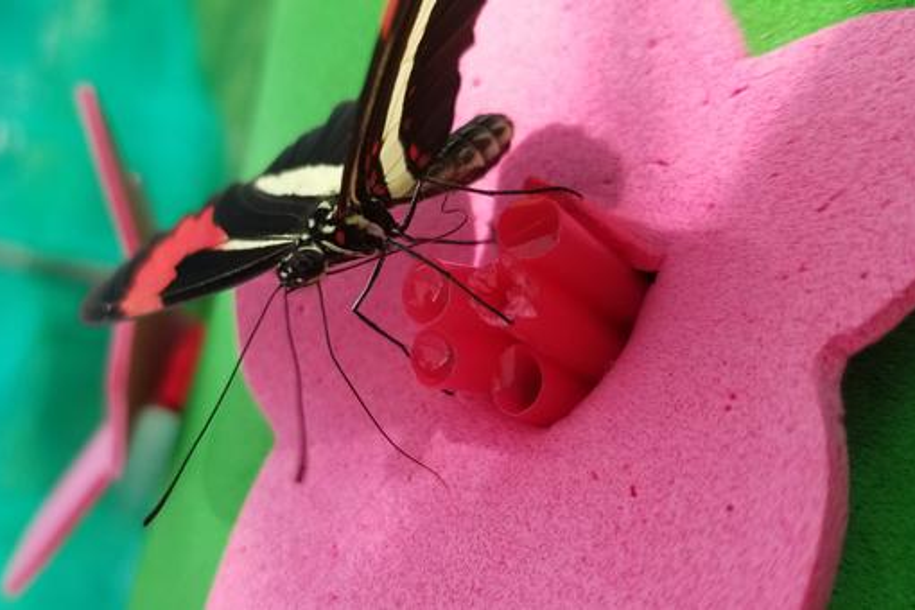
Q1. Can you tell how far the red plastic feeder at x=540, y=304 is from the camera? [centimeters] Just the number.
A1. 11

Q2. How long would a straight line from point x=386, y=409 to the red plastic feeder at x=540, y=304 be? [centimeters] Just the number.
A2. 2

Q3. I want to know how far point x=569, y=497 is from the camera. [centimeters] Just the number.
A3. 11

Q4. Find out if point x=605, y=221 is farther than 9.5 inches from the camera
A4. no

